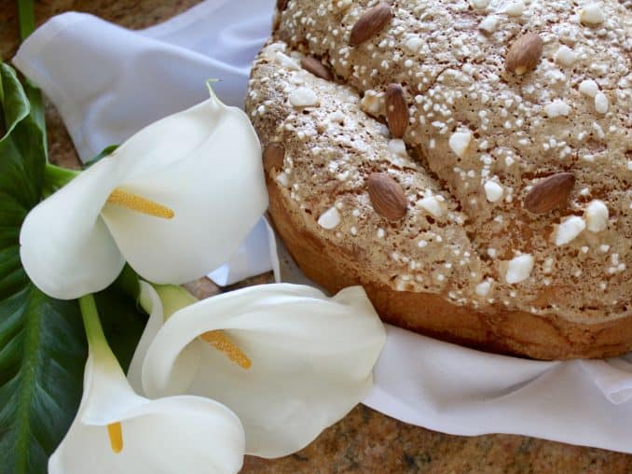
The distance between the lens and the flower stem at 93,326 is 0.487 m.
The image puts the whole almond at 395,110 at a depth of 0.486 m.
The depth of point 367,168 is 0.481 m.
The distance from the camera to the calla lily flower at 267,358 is 0.498 m.
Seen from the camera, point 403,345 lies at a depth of 0.500 m.
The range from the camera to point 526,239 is 0.465 m.
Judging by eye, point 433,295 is 0.484 m from the camera.
